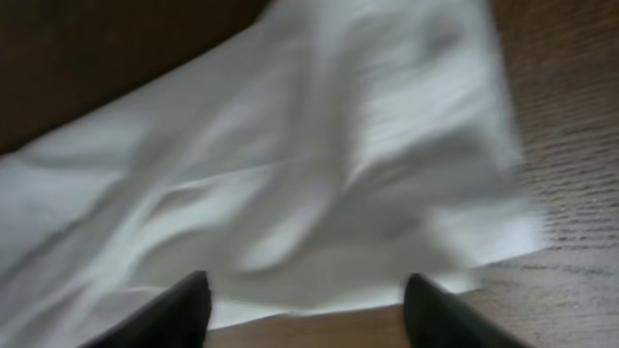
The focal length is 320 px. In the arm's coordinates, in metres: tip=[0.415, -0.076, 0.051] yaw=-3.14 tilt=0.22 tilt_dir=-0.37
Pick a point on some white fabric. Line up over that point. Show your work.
White fabric: at (297, 169)
Going straight down, the gripper lands at: (332, 202)
Offset right in the picture ≈ -0.018 m
Offset up in the picture ≈ 0.016 m
Picture right, in the arm's axes = (cos(yaw), sin(yaw)) = (cos(-3.14), sin(-3.14)) = (-1.000, -0.002)
Picture up, in the arm's axes = (-sin(yaw), cos(yaw)) = (0.002, -1.000)
Move = offset right × picture right + offset up × picture up = -0.018 × (-1.000, -0.002) + 0.016 × (0.002, -1.000) = (0.018, -0.016) m
Goal = tip + move = (0.415, -0.076) + (0.018, -0.016) = (0.433, -0.092) m
Length of the move = √(0.018² + (-0.016)²) = 0.024 m
Lined up to begin with (within 0.02 m)? 0.024 ≥ 0.02, so no
